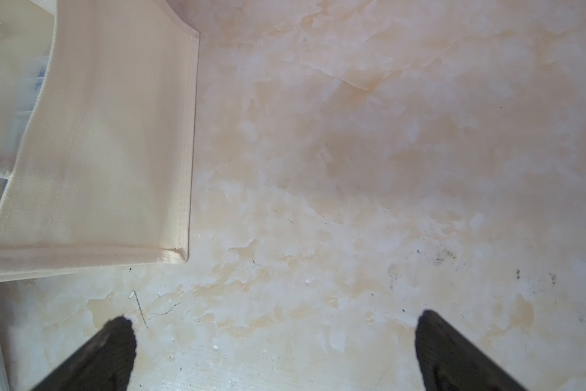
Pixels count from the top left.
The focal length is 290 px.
How far up or down in the gripper frame must the TCP shift to be aligned with the bag near <113, 119> in mm? Positive means up.
+24

How much left-right adjustment before the fingers are lined up with the bag near <113, 119> in mm? Positive means right.
-120

After going 330 mm forward, am I still short of the bag near <113, 119>? Write 1 for yes and 0 for no.
0

